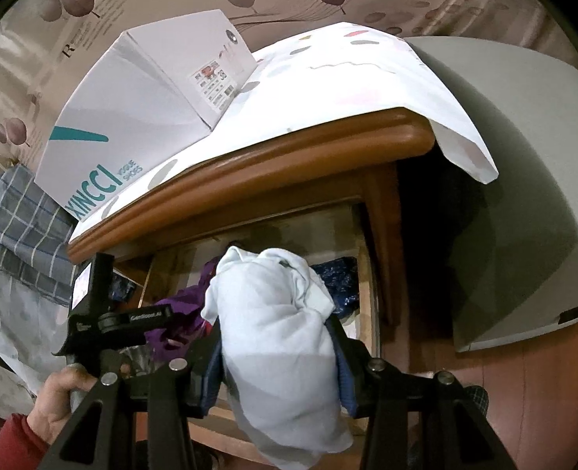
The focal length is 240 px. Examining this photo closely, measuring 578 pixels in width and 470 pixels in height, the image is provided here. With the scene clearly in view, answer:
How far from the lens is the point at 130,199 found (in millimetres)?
176

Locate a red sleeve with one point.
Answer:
(15, 454)

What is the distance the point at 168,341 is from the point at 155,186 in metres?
0.215

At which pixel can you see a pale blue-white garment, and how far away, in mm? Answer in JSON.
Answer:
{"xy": [281, 335], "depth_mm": 86}

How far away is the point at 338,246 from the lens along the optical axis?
0.324 meters

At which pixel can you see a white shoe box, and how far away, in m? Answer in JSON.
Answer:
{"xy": [132, 112], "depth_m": 0.140}

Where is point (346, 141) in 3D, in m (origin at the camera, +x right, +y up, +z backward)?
(0.029, 0.046, -0.110)

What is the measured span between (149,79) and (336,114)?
0.433 feet

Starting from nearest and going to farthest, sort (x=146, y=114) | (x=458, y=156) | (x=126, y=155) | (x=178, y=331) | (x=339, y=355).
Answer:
1. (x=339, y=355)
2. (x=458, y=156)
3. (x=146, y=114)
4. (x=126, y=155)
5. (x=178, y=331)

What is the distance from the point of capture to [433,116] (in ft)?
0.305

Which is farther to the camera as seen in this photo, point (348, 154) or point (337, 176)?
point (337, 176)

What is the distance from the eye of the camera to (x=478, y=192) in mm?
188

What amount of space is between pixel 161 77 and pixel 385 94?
0.469 feet

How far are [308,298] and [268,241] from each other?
0.275 m

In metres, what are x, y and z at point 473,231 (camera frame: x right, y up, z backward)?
(0.217, 0.009, -0.222)

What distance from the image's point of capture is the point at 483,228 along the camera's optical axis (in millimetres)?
190

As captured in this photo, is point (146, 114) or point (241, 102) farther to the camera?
point (241, 102)

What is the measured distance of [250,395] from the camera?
0.076 m

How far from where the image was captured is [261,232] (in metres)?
0.396

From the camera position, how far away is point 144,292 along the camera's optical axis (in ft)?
1.147
